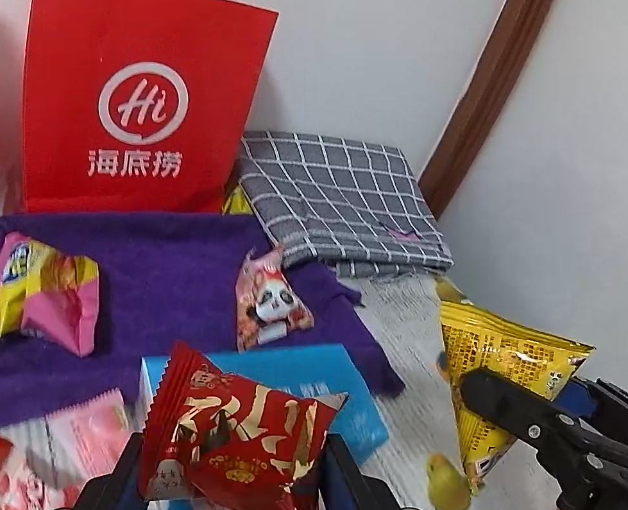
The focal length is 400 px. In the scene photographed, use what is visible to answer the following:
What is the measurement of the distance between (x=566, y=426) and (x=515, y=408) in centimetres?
2.4

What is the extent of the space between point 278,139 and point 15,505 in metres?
0.528

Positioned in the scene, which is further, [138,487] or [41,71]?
[41,71]

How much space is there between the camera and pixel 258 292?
0.339 m

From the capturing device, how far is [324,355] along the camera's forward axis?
11.23 inches

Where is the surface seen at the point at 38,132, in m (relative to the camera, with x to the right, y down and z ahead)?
(-0.240, -0.129, 0.288)

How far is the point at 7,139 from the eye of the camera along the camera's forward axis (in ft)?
1.125

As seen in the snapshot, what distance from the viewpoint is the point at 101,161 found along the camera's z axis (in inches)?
13.51

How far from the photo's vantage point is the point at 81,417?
0.204 m

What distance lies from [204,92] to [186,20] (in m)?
0.079

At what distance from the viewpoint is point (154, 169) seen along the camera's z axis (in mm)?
379

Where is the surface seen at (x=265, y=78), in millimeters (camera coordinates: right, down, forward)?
(-54, -244, 501)

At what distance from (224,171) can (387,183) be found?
30.7 centimetres

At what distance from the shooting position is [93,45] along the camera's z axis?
269 mm

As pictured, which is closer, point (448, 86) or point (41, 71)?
point (41, 71)

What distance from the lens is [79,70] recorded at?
0.907ft

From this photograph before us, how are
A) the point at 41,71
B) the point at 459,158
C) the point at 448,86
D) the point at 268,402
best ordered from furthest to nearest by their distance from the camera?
the point at 459,158 → the point at 448,86 → the point at 41,71 → the point at 268,402

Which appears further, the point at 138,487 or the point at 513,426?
the point at 513,426

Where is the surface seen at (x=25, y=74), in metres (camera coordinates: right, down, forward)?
(-0.229, -0.175, 0.248)

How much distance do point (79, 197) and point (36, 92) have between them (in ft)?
0.414

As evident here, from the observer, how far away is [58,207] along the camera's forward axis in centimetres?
34.2

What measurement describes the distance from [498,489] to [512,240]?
0.480m

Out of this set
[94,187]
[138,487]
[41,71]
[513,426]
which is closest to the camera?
[138,487]
